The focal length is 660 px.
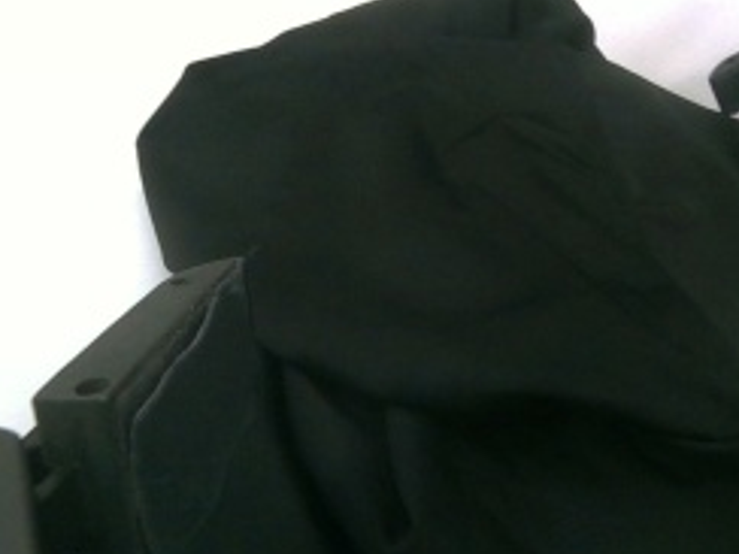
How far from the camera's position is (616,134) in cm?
23.7

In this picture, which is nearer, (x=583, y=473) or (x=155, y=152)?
(x=583, y=473)

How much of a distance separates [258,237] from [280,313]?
0.034 metres

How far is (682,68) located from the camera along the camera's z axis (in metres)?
0.301

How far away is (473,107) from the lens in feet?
0.835

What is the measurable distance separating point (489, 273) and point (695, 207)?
7.8 centimetres

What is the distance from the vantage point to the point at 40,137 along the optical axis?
26.6 cm

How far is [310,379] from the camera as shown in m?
0.190

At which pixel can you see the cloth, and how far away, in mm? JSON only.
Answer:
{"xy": [480, 195], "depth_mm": 231}

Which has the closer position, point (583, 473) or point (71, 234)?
point (583, 473)

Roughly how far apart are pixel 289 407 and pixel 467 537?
2.32 inches

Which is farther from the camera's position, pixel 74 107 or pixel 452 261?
pixel 74 107

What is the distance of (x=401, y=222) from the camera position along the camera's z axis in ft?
0.738

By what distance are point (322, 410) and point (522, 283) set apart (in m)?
0.074

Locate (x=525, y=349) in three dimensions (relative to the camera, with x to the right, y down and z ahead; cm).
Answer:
(4.6, 2.1, 18.9)

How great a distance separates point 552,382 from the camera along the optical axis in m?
0.181

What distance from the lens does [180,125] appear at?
26.0 centimetres

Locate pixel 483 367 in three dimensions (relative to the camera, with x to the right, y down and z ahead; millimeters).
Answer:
(32, 26, 185)
